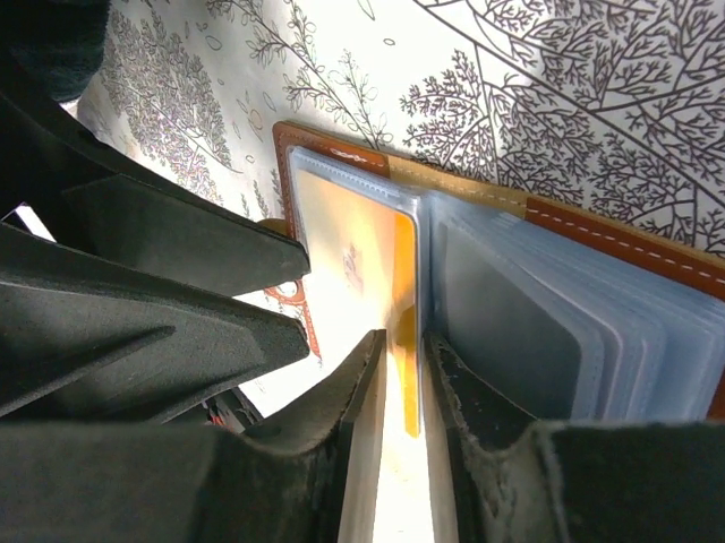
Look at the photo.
depth of the spot at pixel [359, 251]
Answer in inches. No need to be exact. Just the number. Answer: 6
depth of the orange-gold card at [357, 255]
Answer in inches. No need to be exact. Just the number. Answer: 6
depth of the spot at pixel [472, 74]
Answer in inches. No need to be exact. Just the number. Answer: 4
depth of the spot at pixel [276, 294]
Answer in inches. No need to be exact. Just the number. Answer: 9
depth of the spot at pixel [487, 290]
Answer in inches. No need to be exact. Just the number. Answer: 4
